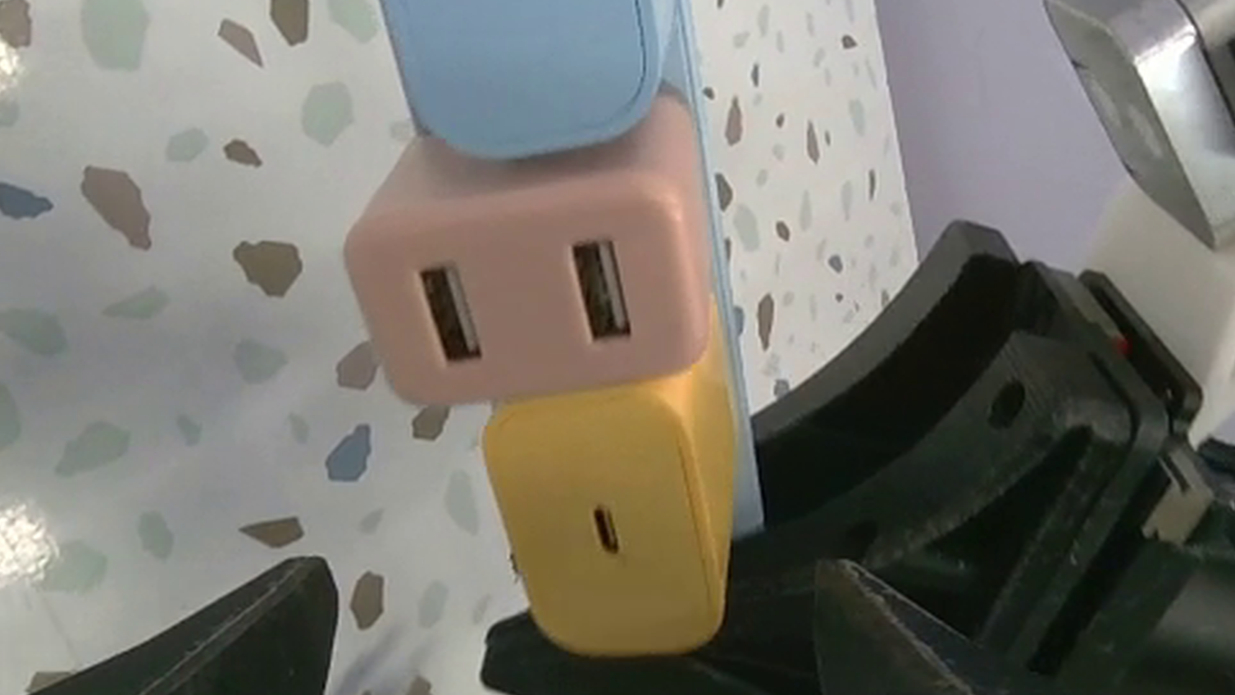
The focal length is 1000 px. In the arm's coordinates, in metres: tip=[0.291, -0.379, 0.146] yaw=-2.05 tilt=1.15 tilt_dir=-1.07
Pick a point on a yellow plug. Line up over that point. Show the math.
Yellow plug: pixel (613, 480)
Going straight down, the gripper lands at: (571, 578)
Error right in the image ~ -0.014 m, ignoring height (the point only appears right of the landing spot because of the viewpoint)
Error up in the image ~ 0.015 m
Image right, in the arm's axes = (cos(yaw), sin(yaw)) = (cos(-2.05), sin(-2.05)) = (-0.461, -0.887)
Image up, in the arm's axes = (-sin(yaw), cos(yaw)) = (0.887, -0.461)
Move = error right * image right + error up * image up = -0.014 * (-0.461, -0.887) + 0.015 * (0.887, -0.461) = (0.020, 0.006) m
Target = tip + move = (0.291, -0.379) + (0.020, 0.006) = (0.311, -0.373) m
Length of the move = sqrt(0.020**2 + 0.006**2) = 0.021 m
Lined up before moving (within 0.02 m)? 0.021 >= 0.02, so no
